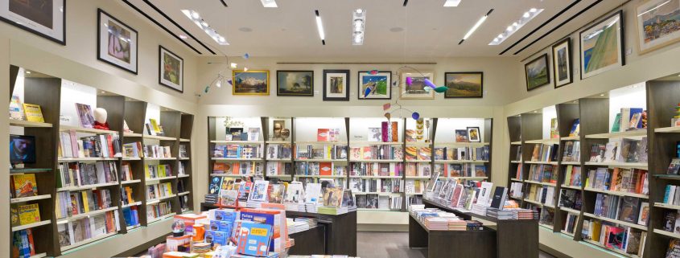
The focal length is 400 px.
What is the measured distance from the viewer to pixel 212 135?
8.26 metres

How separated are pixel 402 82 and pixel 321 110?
181 centimetres

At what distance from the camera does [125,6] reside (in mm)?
5598

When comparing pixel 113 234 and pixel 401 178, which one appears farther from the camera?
pixel 401 178

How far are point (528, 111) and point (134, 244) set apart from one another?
6619mm

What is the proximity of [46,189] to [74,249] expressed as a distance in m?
0.89

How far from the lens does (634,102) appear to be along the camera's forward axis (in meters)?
5.23

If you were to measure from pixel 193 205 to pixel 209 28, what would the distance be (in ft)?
12.4

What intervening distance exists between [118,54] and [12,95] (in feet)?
6.87

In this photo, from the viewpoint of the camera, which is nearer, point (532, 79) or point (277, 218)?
point (277, 218)

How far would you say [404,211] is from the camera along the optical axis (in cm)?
799

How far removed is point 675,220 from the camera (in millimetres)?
4000

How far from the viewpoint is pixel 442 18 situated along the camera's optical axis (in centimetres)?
585

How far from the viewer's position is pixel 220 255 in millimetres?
2756

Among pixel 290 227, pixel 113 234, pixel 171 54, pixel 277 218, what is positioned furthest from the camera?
pixel 171 54

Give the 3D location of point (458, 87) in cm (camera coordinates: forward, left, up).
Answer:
(825, -245, 87)

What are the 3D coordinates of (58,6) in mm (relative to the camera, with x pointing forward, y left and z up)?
(4477, 3167, 1384)

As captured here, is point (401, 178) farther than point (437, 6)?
Yes

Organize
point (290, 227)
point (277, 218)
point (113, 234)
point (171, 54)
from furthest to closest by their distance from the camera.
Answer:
point (171, 54) → point (113, 234) → point (290, 227) → point (277, 218)

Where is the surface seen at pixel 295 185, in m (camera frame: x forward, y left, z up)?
(5.26, 0.58, -0.74)

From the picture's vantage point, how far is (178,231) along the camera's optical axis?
3051 millimetres

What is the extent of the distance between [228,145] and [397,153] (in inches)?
139

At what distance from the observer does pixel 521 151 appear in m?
7.39
